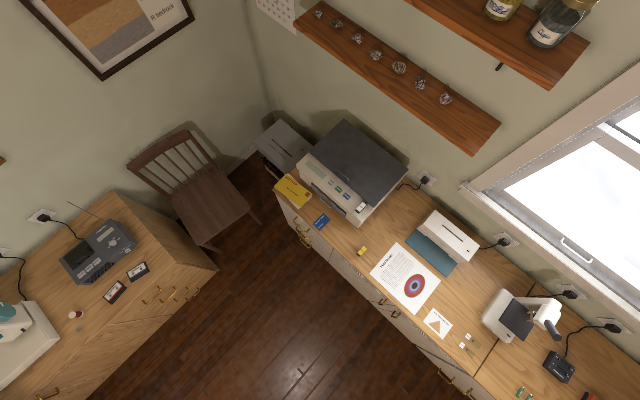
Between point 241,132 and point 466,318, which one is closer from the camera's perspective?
point 466,318

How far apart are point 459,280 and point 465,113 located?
84.1 centimetres

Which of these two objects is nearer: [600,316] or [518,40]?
[518,40]

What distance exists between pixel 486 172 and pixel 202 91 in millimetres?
1552

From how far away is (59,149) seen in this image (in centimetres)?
123.2

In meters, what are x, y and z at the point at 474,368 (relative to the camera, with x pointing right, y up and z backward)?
(0.692, -0.755, -1.217)

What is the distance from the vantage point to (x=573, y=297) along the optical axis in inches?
46.91

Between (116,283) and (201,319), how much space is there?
0.825 meters

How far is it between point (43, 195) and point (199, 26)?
1.119 meters

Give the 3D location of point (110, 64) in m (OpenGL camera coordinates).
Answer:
(-0.883, 0.571, -1.145)

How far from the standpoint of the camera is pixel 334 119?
5.384 feet

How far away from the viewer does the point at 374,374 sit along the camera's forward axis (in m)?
1.954

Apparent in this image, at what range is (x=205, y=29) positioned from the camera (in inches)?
53.86

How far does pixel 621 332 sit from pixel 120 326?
2.415 metres

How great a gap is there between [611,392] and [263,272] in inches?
79.00

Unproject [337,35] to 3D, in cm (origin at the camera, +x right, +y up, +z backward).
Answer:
(6.4, 59.9, -98.8)

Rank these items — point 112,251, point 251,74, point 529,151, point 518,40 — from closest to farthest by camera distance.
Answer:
point 518,40 < point 529,151 < point 112,251 < point 251,74

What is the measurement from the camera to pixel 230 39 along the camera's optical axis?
59.72 inches

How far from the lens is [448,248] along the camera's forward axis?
1.307 metres

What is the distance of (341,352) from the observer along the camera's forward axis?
1.996m

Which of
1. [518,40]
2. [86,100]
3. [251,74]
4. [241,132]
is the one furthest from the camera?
[241,132]

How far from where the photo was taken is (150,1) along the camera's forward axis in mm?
1100

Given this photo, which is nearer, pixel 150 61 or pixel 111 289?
pixel 150 61
